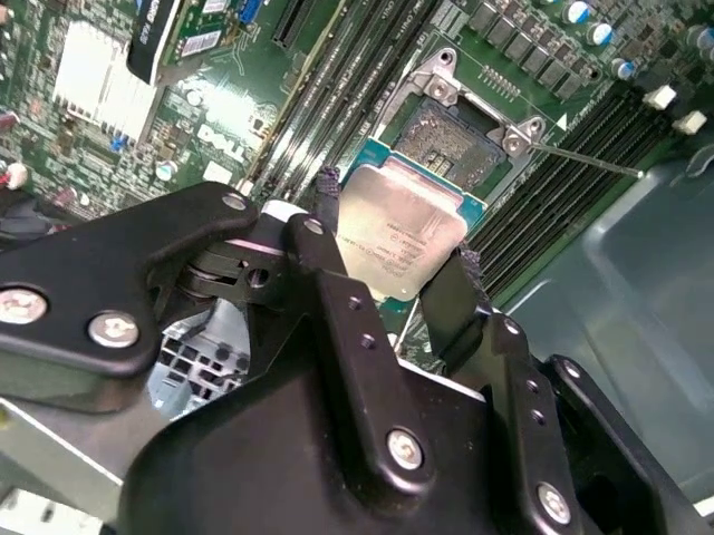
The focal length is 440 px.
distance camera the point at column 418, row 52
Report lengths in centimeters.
20.3 centimeters

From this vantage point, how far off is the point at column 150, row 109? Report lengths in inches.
8.6 inches

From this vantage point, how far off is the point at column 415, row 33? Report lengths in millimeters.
198 millimeters

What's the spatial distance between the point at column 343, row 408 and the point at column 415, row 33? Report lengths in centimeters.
18.4 centimeters

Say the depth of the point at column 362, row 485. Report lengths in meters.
0.058 meters

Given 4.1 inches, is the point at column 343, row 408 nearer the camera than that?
yes

